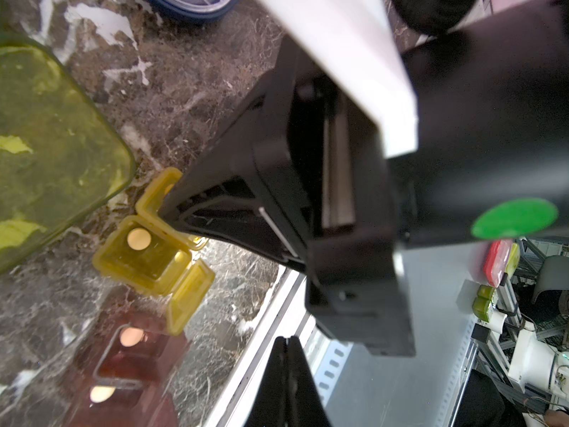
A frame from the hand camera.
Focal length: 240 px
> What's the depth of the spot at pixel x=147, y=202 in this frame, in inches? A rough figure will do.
The depth is 5 inches.
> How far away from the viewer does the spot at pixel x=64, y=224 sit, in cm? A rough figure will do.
I'd say 12 centimeters.
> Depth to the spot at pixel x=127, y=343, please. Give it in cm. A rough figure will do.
I'd say 13 centimeters.
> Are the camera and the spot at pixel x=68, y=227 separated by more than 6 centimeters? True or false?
True.
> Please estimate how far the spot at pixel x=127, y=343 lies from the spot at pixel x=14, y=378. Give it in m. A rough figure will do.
Approximately 0.05 meters.
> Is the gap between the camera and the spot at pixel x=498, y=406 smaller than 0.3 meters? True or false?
False.
